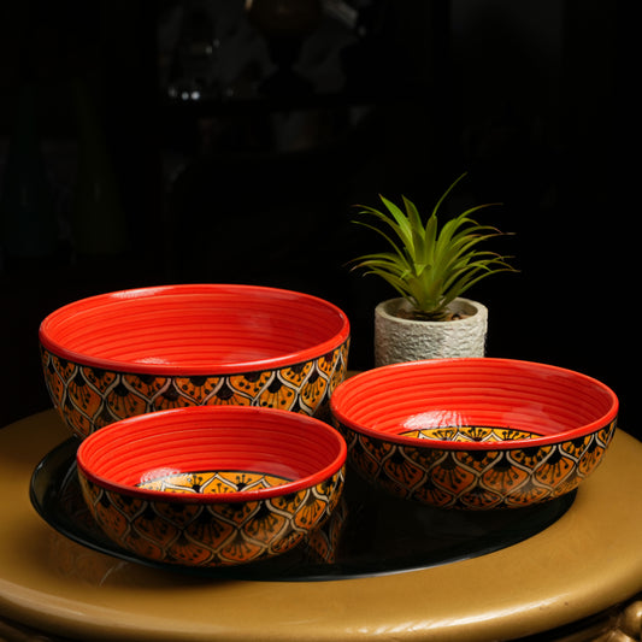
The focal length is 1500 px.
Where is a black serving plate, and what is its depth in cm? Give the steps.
Position in the image: (339, 540)
Endpoints: (35, 506), (560, 516)
Span in pixels = sqrt((560 - 35)^2 + (516 - 506)^2) = 525 px
Actual span: about 37.5 cm
Distance = focal length * actual span / span in pixels = 1500 * 37.5 / 525 = 107.1 cm
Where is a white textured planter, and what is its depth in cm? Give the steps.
Position in the image: (429, 334)
Endpoints: (375, 337), (487, 328)
Span in pixels = sqrt((487 - 375)^2 + (337 - 328)^2) = 112 px
Actual span: about 9.4 cm
Distance = focal length * actual span / span in pixels = 1500 * 9.4 / 112 = 125.9 cm
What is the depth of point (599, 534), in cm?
106.1
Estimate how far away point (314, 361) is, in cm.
112.5
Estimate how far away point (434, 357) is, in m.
1.25
